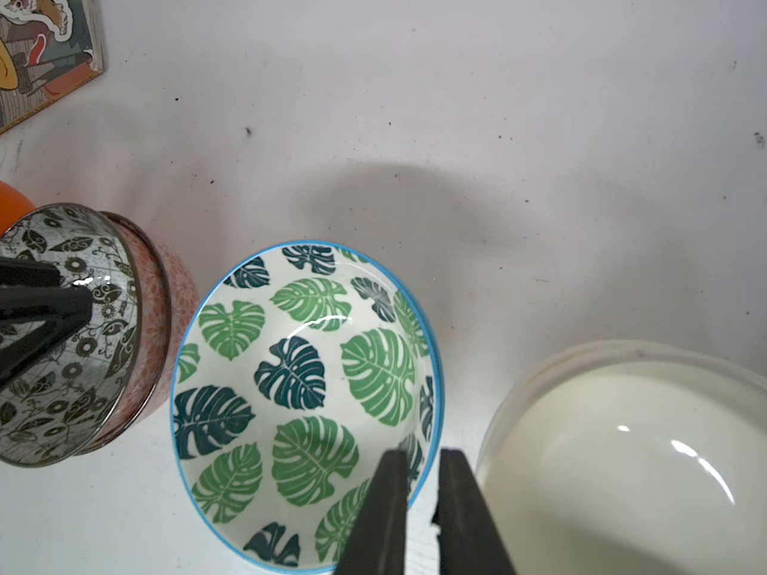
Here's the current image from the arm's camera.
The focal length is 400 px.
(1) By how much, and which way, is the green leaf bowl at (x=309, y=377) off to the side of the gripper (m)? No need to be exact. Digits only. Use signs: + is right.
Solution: -0.06
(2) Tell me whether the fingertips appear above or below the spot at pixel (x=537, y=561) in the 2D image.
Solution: above
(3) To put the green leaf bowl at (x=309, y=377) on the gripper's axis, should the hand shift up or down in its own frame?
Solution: down
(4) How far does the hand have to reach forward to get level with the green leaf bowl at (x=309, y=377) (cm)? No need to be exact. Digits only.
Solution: 10
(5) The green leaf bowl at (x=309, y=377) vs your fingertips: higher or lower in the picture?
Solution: higher
